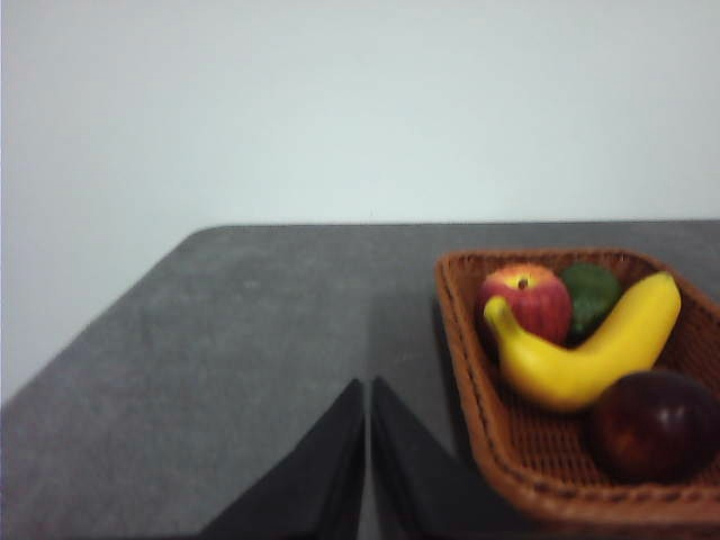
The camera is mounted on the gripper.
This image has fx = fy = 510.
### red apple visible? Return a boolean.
true

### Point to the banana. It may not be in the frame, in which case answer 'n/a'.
(585, 350)

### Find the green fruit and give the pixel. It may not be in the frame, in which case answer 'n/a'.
(593, 293)

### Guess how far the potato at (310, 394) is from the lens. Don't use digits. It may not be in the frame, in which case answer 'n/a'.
n/a

